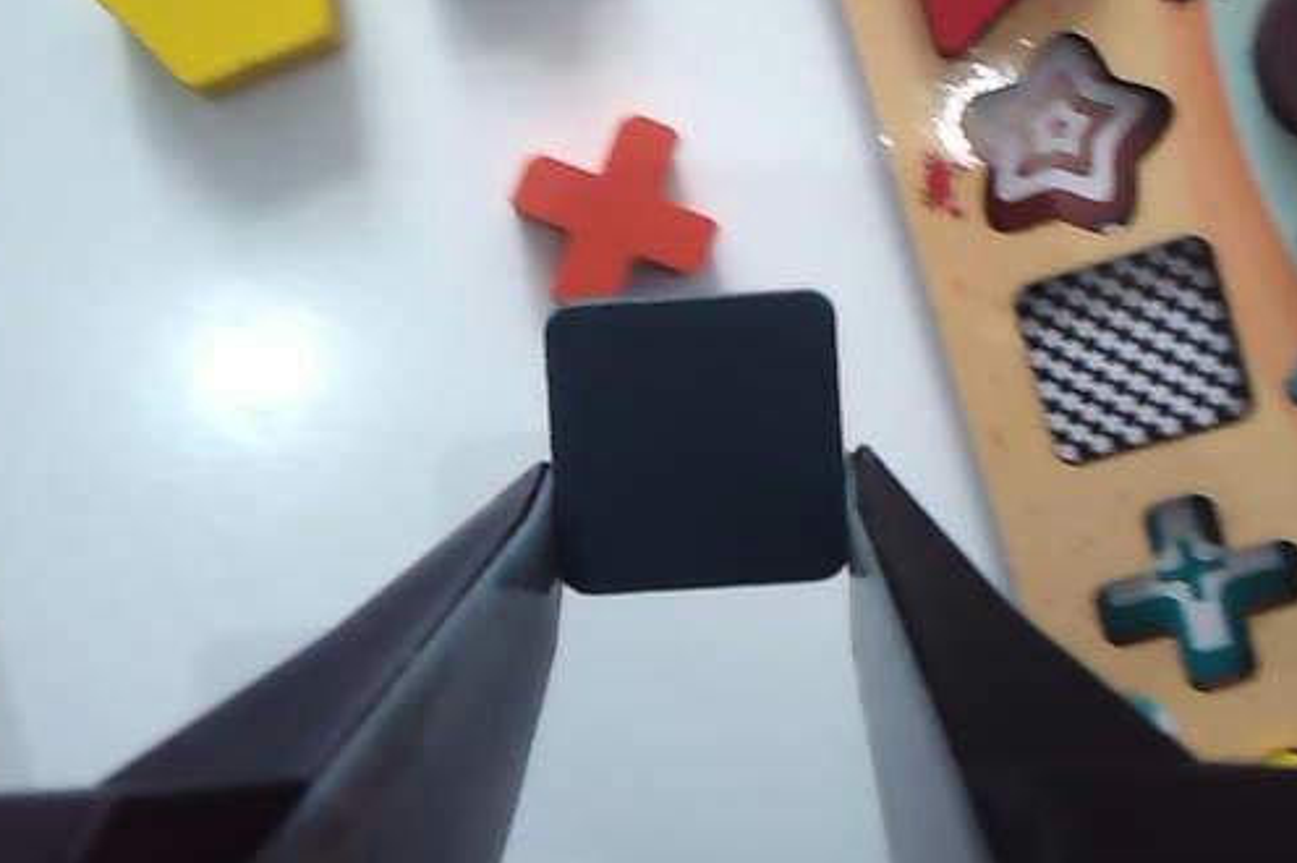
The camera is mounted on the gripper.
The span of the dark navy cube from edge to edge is 2.8 cm.
